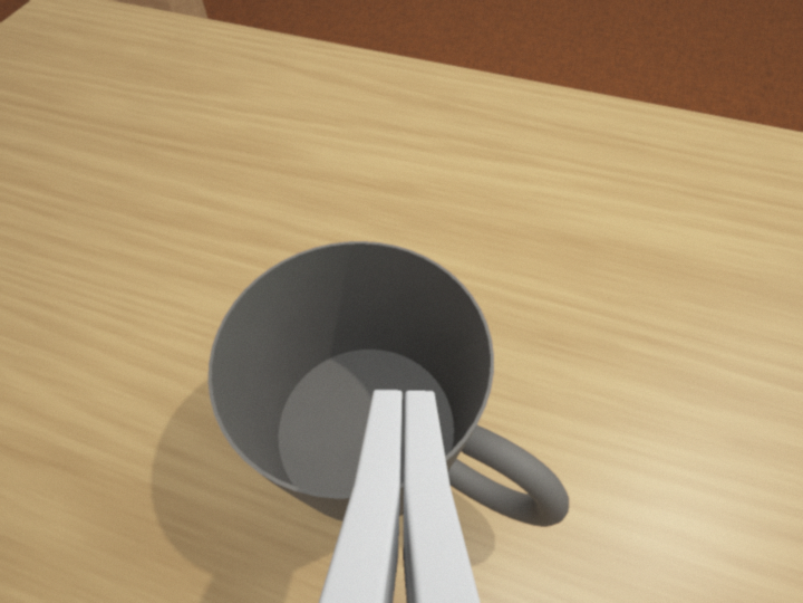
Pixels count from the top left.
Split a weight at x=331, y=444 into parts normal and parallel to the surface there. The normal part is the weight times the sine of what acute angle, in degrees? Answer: Approximately 90°.
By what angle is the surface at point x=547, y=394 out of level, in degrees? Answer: Approximately 0°.
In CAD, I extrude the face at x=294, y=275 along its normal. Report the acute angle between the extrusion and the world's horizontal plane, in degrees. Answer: Approximately 4°.
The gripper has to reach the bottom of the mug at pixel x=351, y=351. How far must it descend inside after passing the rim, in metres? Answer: Approximately 0.07 m.
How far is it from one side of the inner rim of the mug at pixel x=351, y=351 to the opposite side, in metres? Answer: Approximately 0.09 m.
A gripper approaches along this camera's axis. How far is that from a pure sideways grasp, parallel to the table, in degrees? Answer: Approximately 57°.
